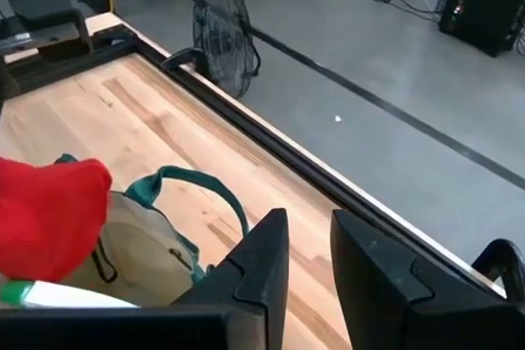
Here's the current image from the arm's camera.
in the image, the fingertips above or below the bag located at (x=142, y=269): above
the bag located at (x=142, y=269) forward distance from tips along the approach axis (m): 0.120
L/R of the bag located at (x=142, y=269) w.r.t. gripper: left
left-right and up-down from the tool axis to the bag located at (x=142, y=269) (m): left: 0.104, down: 0.107
